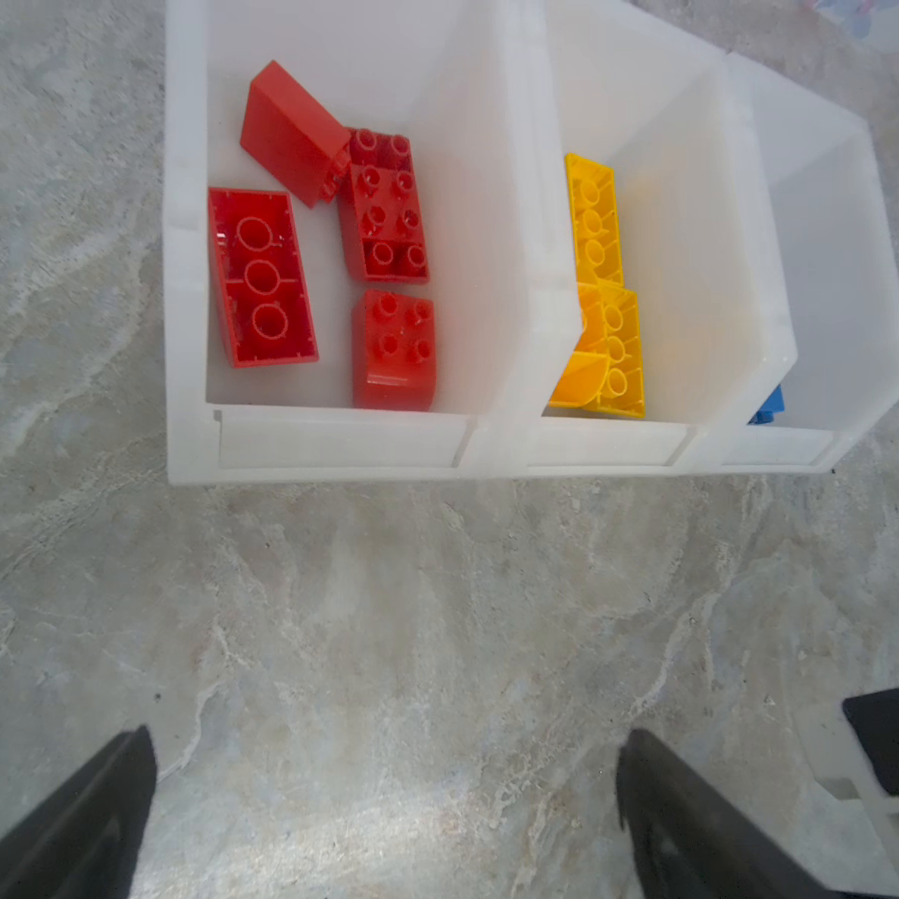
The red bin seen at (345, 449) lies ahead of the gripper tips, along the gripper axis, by 4 in.
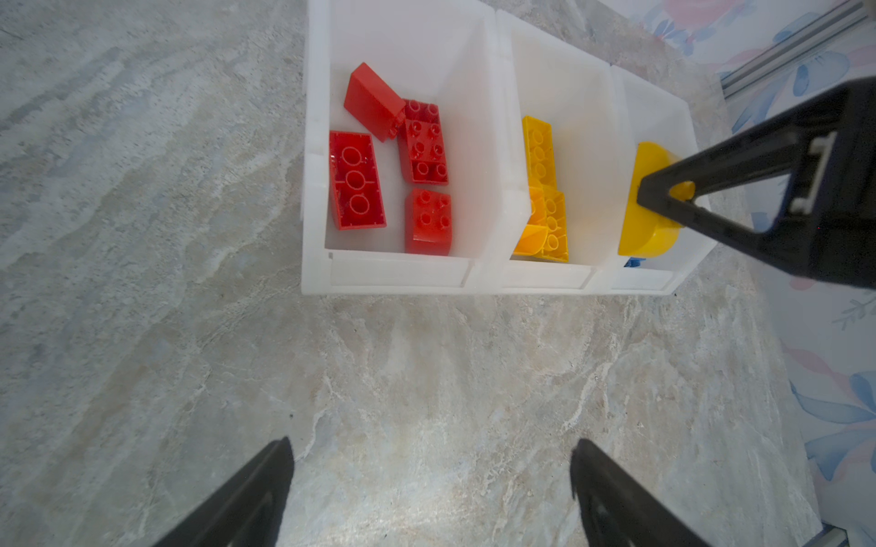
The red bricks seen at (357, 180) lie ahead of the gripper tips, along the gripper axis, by 6 in.
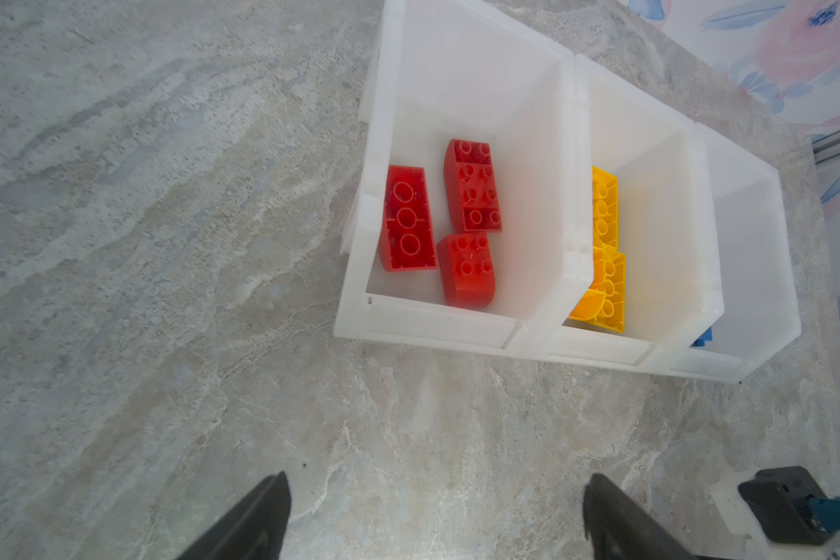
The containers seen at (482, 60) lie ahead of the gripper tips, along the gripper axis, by 8 in.
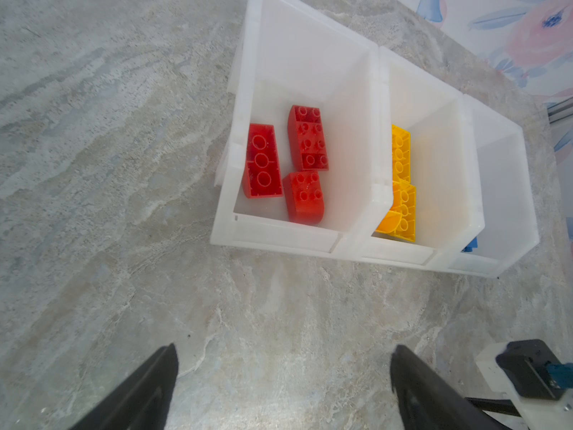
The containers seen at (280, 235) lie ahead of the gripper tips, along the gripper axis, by 4 in.
